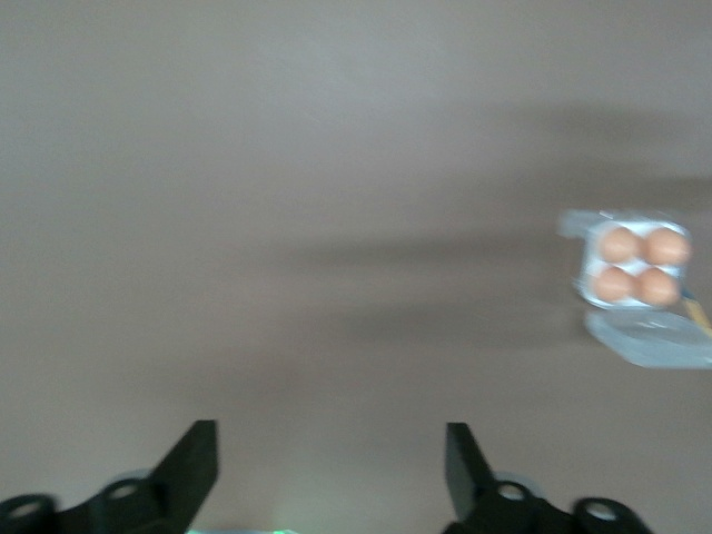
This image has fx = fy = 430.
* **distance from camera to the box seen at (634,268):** 47cm
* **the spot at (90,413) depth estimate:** 58cm
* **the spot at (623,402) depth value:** 56cm
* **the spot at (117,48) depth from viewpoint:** 45cm
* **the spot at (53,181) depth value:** 49cm
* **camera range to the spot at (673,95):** 45cm
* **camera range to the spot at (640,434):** 58cm
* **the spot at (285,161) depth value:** 48cm
